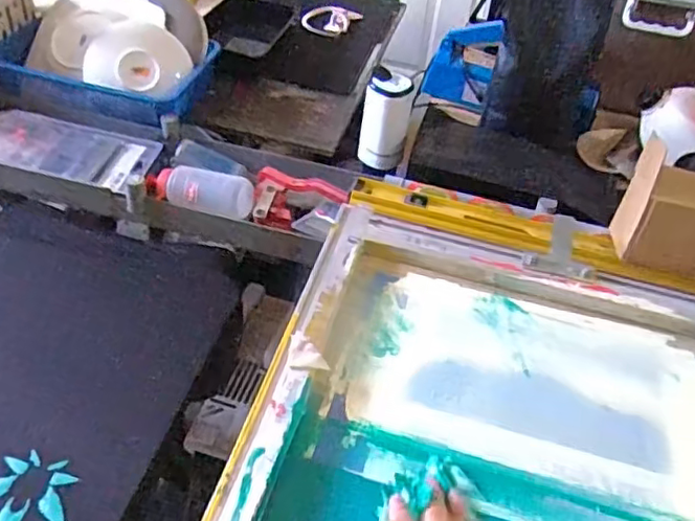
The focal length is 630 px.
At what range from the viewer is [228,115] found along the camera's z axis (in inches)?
40.02

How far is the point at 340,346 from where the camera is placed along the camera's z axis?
0.670m

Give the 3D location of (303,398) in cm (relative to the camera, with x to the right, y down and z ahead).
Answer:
(-4.4, 13.7, 62.9)

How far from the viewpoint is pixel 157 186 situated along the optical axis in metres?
0.895

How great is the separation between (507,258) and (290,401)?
0.304 meters

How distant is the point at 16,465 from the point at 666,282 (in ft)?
2.445

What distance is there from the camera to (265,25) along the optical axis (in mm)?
1245

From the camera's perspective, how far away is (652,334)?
70.0 cm

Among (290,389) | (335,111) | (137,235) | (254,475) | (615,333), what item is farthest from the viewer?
(335,111)

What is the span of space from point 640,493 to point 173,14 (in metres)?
0.984

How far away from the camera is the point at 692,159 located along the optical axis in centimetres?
86.6

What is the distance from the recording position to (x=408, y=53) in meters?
2.343

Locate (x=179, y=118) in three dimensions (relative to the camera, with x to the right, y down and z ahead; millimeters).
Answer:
(-254, -215, 962)

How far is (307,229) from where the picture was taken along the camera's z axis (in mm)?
872

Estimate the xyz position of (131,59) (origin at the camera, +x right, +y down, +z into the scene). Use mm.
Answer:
(-332, -309, 976)

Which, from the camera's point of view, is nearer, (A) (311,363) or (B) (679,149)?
(A) (311,363)

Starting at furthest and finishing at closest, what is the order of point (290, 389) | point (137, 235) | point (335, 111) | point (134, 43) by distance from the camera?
point (335, 111) > point (134, 43) > point (137, 235) > point (290, 389)

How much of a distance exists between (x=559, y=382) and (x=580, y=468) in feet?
0.304

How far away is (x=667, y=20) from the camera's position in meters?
1.017

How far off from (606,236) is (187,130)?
61.6 cm

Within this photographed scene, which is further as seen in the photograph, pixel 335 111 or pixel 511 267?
pixel 335 111

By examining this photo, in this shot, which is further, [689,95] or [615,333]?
[689,95]

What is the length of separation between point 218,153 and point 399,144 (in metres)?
0.271
